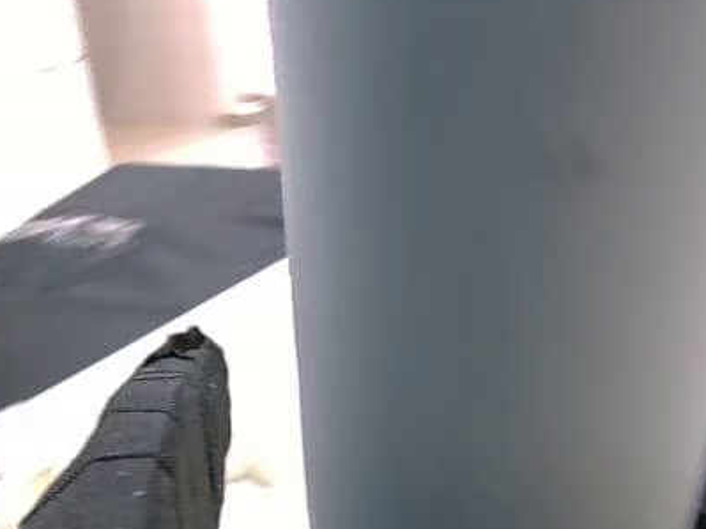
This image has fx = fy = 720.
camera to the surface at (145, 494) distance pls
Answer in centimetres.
6.5cm or so.
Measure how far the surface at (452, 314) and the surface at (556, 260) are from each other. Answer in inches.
It's about 0.3in.
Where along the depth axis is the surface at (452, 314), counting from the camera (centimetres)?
5.5cm from the camera.
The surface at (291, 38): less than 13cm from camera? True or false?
true
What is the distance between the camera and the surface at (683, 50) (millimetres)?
It's 49mm away.
